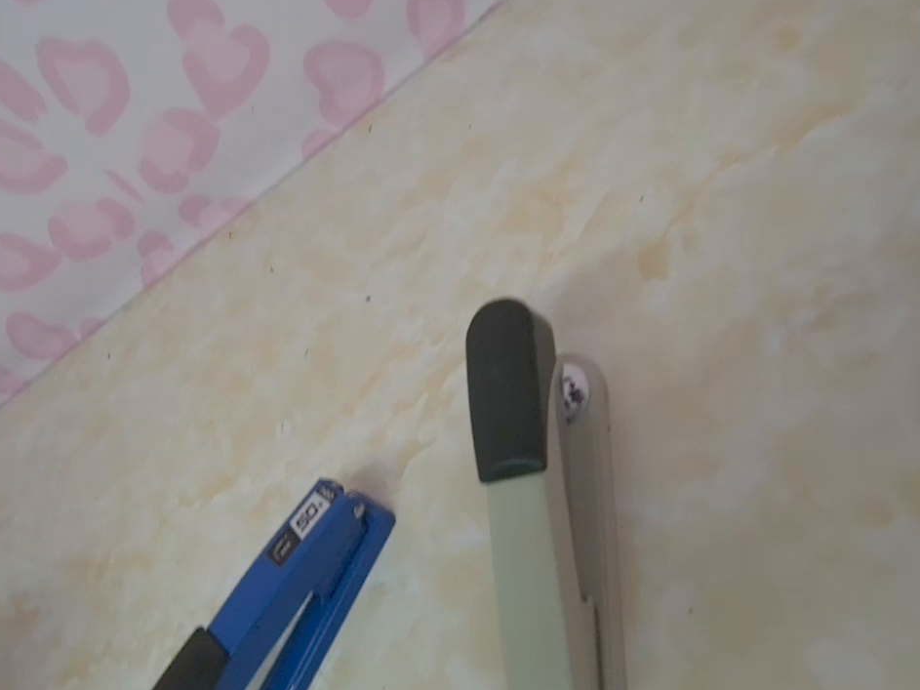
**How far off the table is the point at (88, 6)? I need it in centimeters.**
14.7

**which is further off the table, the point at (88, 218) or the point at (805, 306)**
point at (88, 218)

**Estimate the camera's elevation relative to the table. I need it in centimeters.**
24.2

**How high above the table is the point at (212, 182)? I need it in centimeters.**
1.5

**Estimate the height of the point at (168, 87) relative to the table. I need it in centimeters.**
8.4

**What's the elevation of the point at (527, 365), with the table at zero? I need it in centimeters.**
6.4

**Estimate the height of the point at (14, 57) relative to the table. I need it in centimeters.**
15.8

